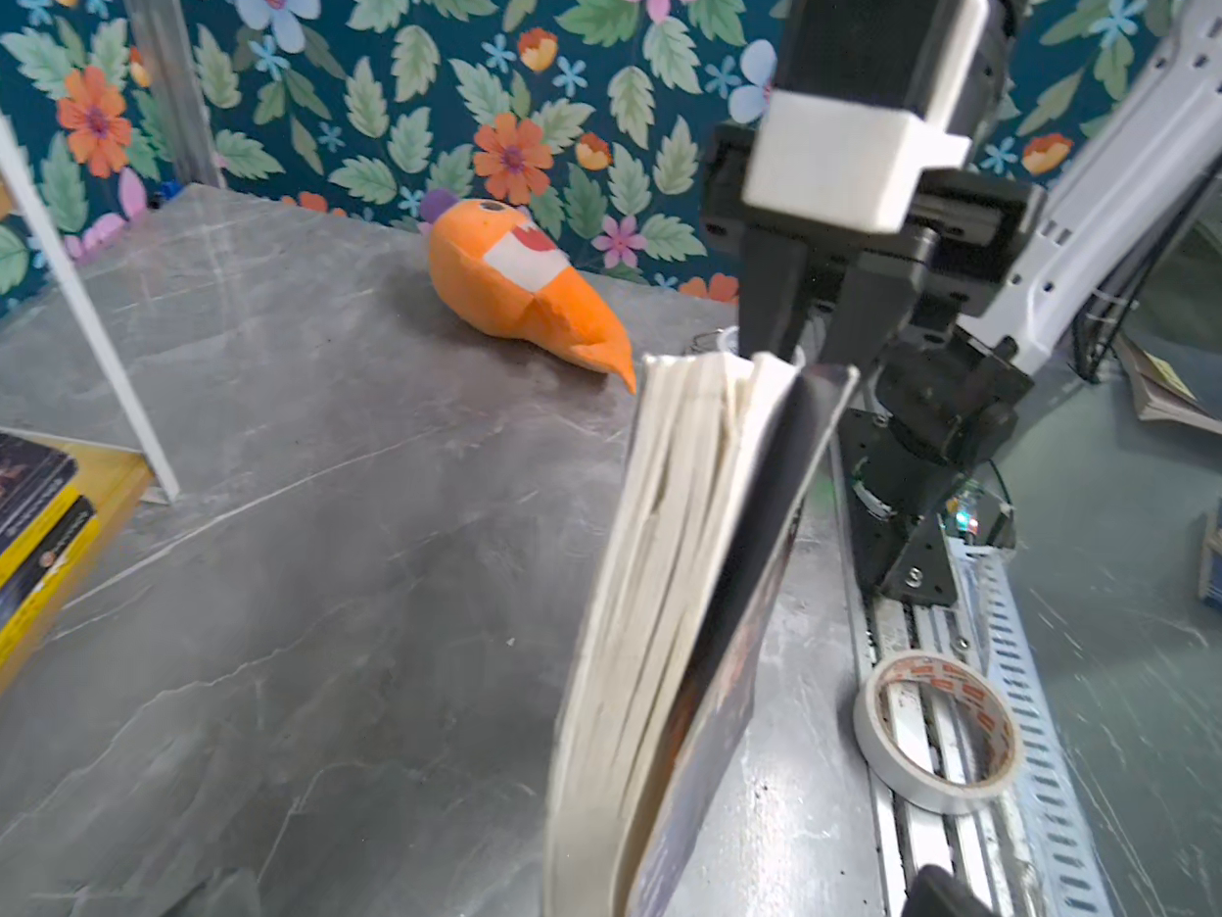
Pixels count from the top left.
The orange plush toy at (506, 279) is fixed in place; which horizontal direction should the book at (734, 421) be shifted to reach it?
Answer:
left
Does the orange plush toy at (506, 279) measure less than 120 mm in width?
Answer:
yes
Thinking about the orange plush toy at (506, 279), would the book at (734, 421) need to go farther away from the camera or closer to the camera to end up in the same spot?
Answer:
farther
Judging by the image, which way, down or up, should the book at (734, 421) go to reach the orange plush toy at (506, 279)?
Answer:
up
